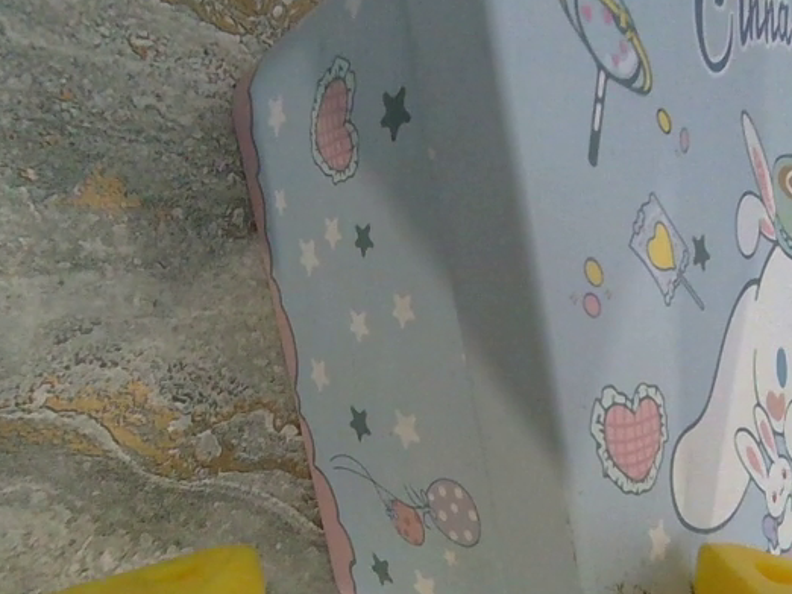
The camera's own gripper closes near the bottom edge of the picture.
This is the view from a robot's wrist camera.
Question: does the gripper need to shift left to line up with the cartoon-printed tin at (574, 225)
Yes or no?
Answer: No.

